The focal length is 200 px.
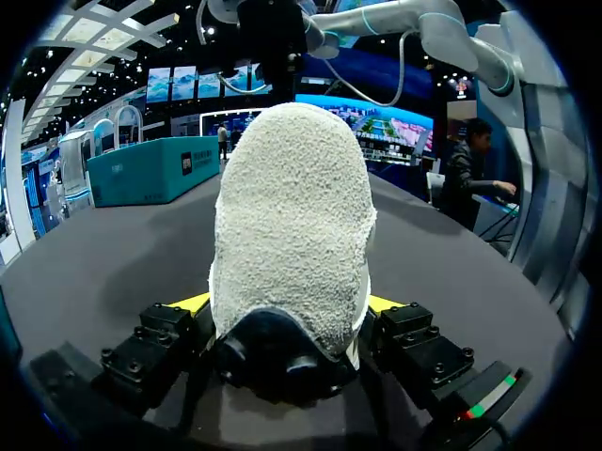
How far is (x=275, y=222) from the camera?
6.8 centimetres

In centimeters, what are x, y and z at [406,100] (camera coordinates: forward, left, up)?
(218.5, -167.2, 186.6)

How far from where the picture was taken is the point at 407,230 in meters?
0.273

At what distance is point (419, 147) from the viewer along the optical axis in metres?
2.145

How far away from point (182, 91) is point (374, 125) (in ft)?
16.782

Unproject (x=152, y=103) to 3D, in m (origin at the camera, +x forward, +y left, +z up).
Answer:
(3.891, 4.154, 3.555)

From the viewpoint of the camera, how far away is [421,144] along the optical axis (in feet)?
6.906

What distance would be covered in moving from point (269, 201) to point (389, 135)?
284.1 centimetres

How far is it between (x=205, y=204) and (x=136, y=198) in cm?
19.1

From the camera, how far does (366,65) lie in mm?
1880

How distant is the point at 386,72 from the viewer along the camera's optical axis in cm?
192.0

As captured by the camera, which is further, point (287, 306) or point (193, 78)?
point (193, 78)

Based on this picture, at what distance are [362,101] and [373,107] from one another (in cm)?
17.0

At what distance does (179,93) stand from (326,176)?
20.464 feet

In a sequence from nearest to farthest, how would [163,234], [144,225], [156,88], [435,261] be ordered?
[435,261]
[163,234]
[144,225]
[156,88]

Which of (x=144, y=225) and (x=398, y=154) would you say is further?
(x=398, y=154)

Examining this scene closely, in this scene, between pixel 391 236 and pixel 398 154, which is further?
pixel 398 154

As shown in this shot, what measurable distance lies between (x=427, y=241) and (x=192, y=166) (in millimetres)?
543

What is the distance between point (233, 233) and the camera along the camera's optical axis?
2.69 inches

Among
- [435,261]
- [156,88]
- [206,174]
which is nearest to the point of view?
[435,261]

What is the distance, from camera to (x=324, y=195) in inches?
2.74

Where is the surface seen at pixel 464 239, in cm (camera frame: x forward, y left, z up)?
(24.6, -28.8, -2.4)

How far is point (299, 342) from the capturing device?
0.056 m
